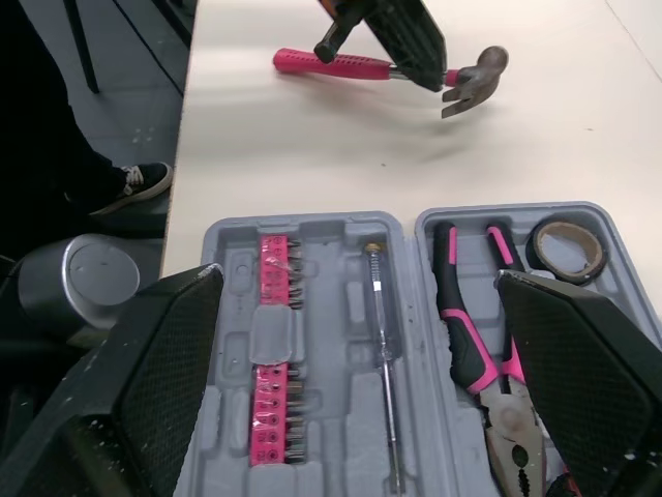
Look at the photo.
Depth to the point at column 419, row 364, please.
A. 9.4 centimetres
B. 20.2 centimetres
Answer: B. 20.2 centimetres
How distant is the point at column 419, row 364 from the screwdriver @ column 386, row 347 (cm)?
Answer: 2.0 centimetres
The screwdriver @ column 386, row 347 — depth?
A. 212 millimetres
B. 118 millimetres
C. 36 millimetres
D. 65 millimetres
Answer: A. 212 millimetres
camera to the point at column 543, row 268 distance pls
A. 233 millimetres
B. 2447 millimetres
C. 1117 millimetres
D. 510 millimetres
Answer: A. 233 millimetres
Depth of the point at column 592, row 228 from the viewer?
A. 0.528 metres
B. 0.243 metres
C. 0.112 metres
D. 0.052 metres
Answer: B. 0.243 metres
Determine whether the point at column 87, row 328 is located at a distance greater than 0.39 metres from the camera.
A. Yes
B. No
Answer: B. No
